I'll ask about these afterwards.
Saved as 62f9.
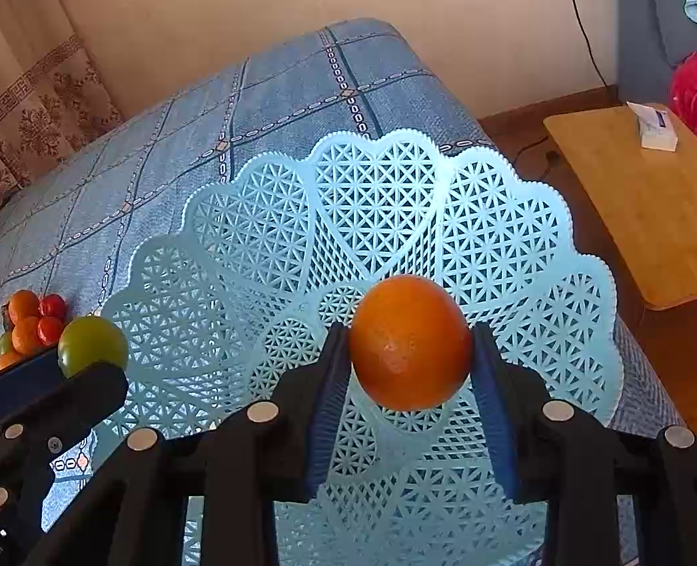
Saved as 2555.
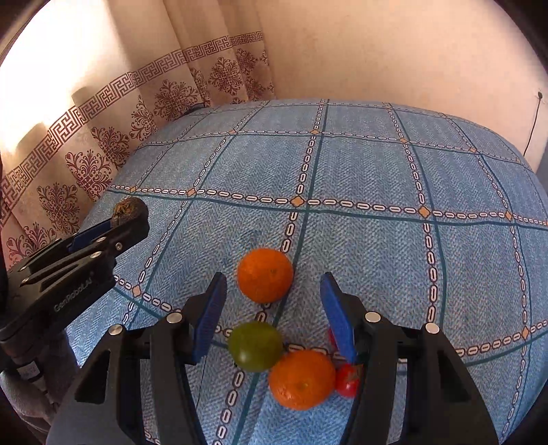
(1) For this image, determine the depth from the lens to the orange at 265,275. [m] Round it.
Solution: 0.13 meters
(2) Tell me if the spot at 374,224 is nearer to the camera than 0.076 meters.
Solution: No
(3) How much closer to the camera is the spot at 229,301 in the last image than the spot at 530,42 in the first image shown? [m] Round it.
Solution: 0.92 meters
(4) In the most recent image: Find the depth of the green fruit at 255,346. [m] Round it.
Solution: 0.11 meters
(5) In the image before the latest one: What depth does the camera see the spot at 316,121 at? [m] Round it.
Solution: 0.33 meters
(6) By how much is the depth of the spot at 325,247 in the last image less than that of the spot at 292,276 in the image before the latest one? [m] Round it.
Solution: 0.06 meters
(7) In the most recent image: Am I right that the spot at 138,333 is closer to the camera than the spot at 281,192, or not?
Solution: Yes
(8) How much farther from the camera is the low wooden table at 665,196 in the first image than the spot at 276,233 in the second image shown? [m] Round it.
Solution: 0.46 meters
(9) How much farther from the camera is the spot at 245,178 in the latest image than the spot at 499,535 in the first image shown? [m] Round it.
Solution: 0.14 meters
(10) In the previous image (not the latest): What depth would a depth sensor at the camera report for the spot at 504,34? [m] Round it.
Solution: 1.05 meters
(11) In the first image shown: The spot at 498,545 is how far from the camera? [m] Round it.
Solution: 0.09 meters
